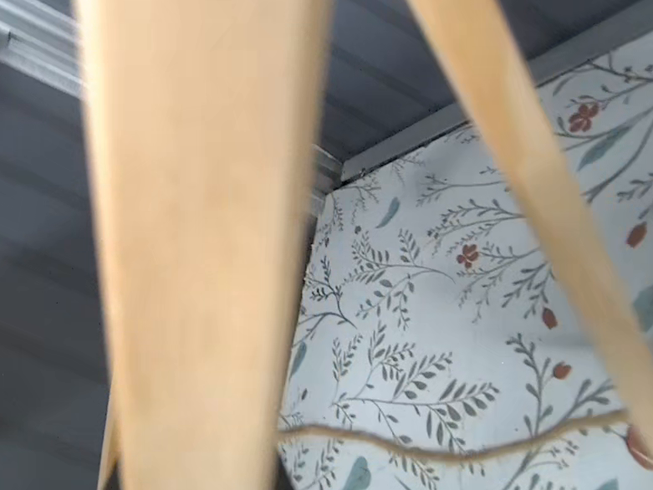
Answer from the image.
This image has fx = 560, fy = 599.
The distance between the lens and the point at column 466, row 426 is 0.319 m.
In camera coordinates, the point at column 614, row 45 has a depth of 0.331 m.
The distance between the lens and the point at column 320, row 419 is 0.429 m.
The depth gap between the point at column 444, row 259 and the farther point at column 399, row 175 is 0.077 m.
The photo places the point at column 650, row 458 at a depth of 0.246 m.
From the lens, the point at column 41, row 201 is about 0.433 m away.
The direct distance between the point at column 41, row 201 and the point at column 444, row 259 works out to 0.313 m.
